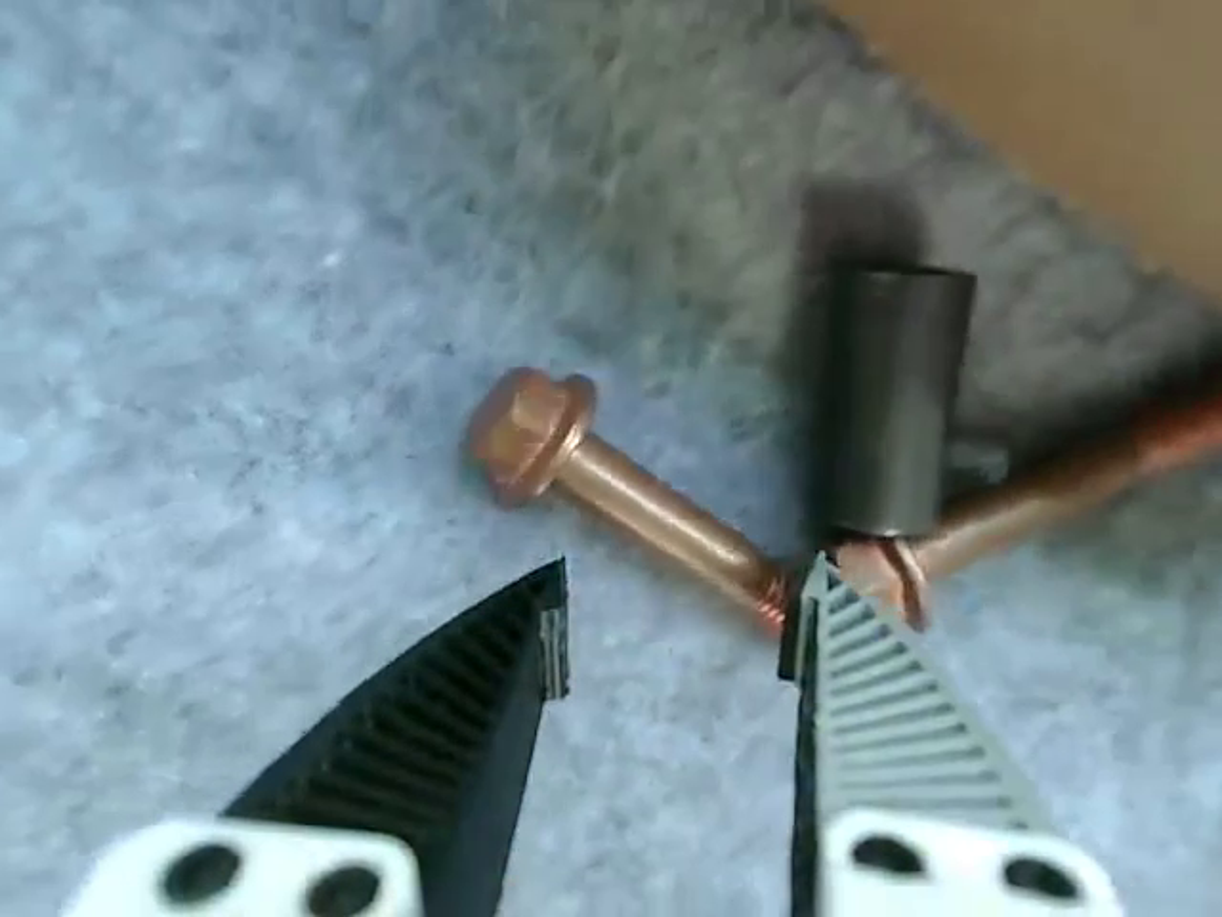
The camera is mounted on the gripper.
The width of the black sleeve seen at <894, 402> is 0.7 inches.
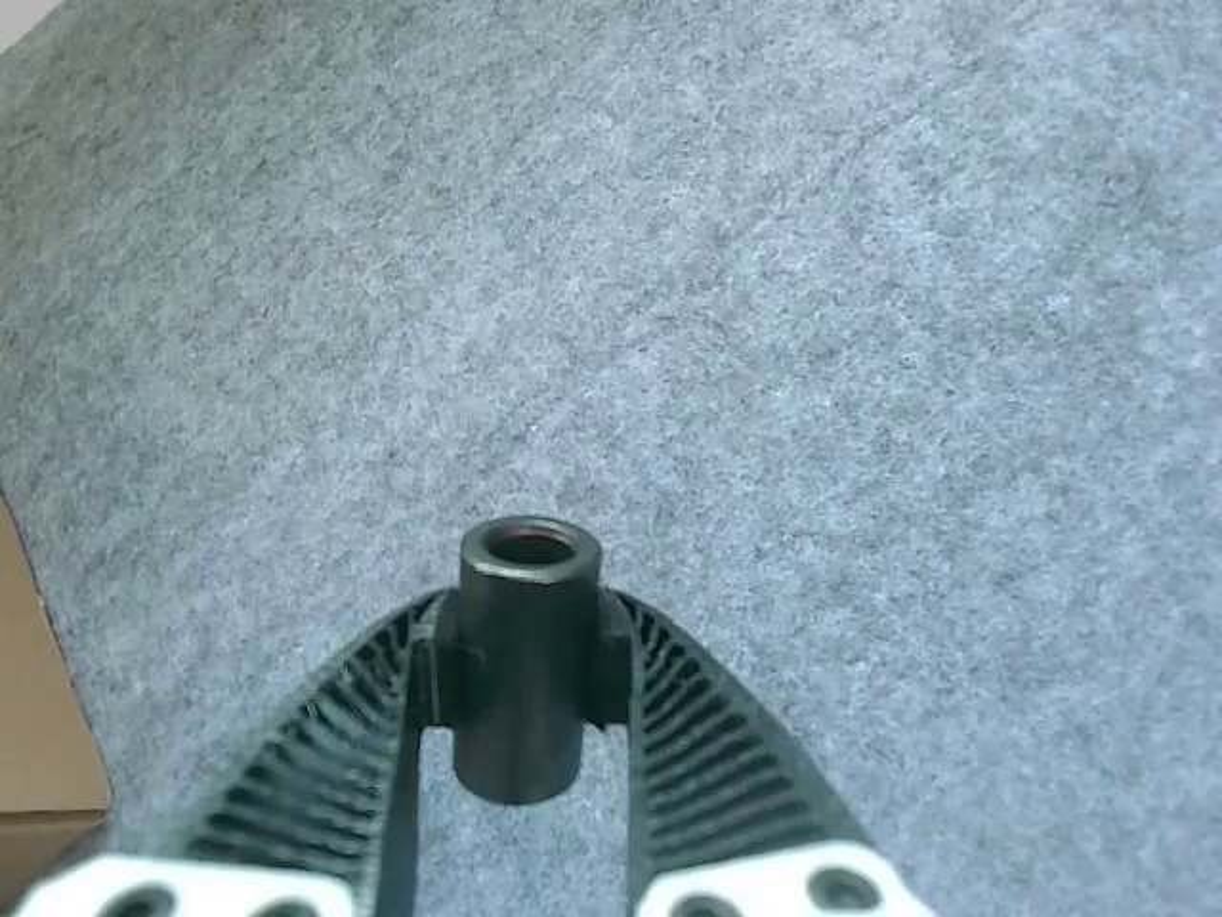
The width of the sleeve seen at <526, 661> is 0.9 inches.
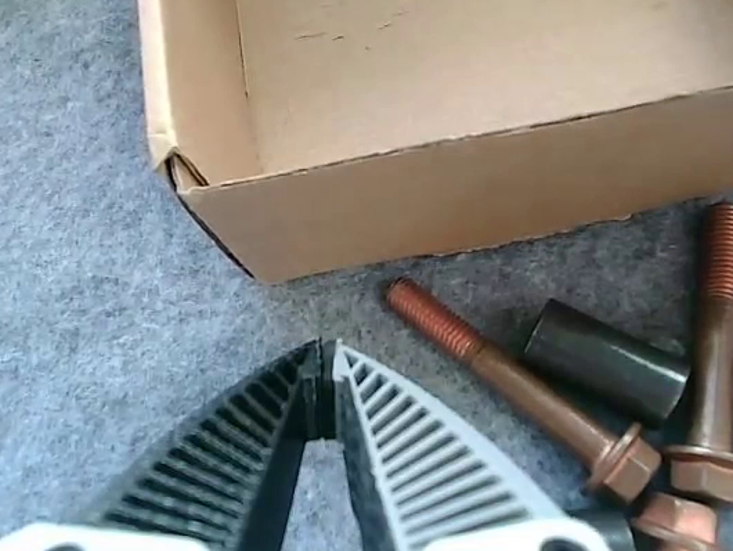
The width of the short sleeve seen at <603, 359> is 0.6 inches.
